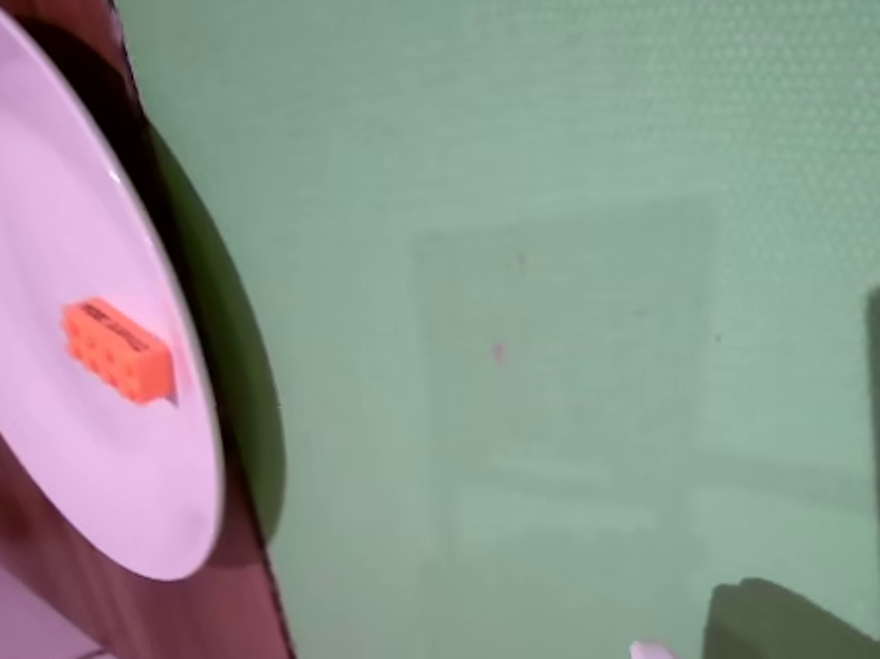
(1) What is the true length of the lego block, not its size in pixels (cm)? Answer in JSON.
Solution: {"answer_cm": 4}
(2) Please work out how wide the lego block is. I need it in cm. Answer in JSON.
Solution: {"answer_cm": 2}
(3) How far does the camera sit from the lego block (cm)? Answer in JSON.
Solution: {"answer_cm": 20}
